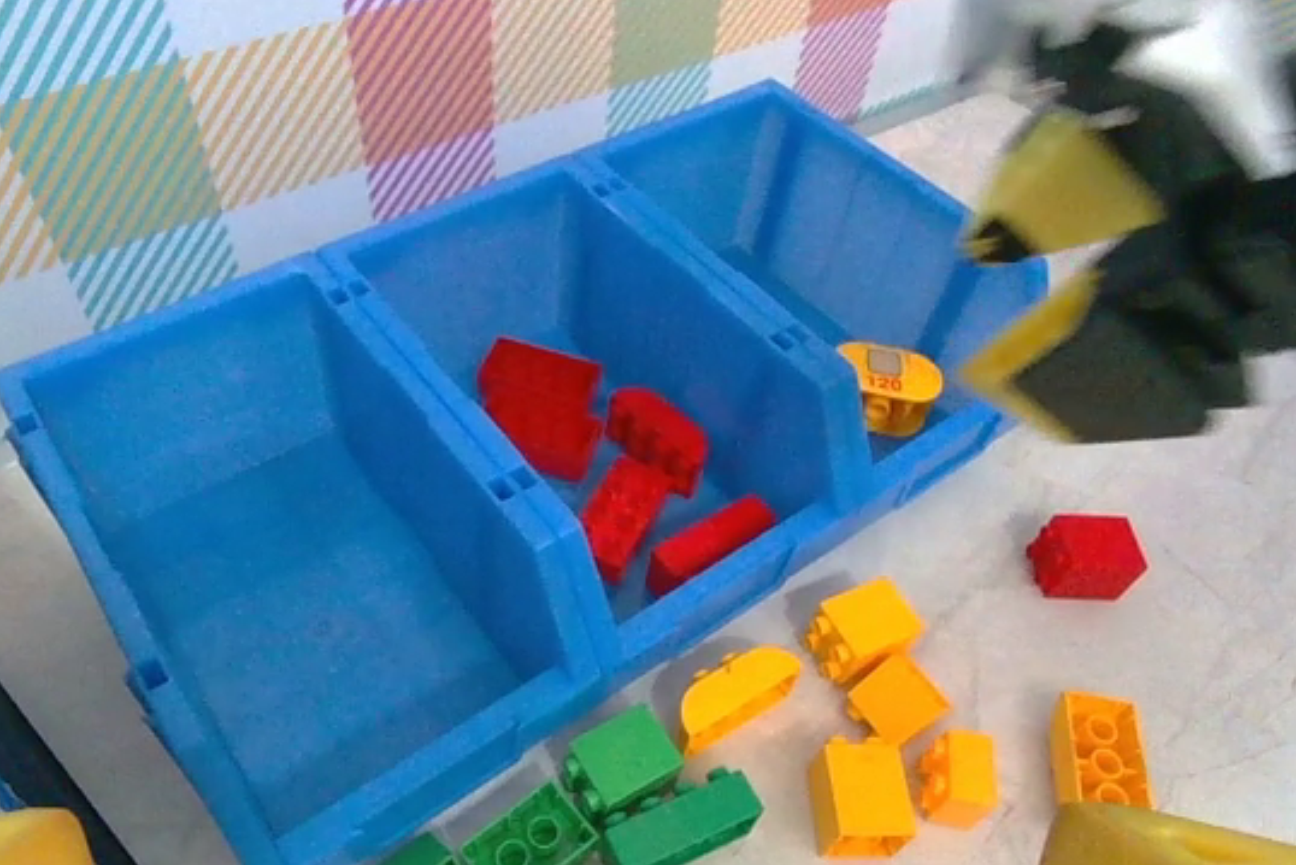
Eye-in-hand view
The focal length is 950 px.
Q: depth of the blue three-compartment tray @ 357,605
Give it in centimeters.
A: Approximately 46.3 centimeters
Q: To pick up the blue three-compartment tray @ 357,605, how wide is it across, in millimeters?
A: Approximately 249 millimeters
